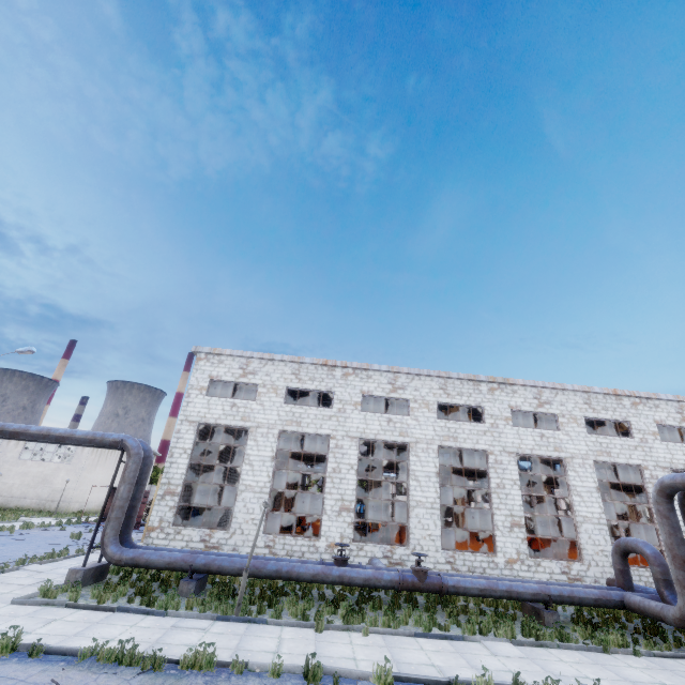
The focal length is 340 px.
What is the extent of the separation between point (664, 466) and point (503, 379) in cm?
999

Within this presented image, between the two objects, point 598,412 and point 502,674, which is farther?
point 598,412

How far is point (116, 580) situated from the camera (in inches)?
534

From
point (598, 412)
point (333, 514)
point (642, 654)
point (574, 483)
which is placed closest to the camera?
point (642, 654)

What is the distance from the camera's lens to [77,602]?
10.8 m

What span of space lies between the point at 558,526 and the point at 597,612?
25.1 meters

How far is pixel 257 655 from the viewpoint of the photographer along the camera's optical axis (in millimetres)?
8281

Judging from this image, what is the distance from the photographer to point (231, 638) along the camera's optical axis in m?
9.12

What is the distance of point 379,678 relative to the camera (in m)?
7.29

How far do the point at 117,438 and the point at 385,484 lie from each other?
5283cm

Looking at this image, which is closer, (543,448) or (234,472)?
(543,448)

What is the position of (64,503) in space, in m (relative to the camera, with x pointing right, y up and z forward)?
(-28.66, -16.62, 35.34)

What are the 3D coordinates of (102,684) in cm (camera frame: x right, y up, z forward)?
(-457, -650, 651)

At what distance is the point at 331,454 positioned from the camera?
1883cm

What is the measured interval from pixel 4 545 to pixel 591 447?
32872 millimetres

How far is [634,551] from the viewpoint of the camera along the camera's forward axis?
13.9 metres

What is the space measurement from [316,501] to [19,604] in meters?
70.0

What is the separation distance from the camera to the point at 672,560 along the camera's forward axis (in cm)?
1141

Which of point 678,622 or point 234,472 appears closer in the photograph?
point 678,622

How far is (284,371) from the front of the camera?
2064 cm

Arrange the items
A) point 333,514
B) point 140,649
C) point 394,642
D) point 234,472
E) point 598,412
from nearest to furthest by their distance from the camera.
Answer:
1. point 140,649
2. point 394,642
3. point 333,514
4. point 598,412
5. point 234,472

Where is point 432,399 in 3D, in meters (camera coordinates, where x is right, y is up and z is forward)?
(5.42, -3.43, 20.53)

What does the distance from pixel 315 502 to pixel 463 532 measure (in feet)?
197
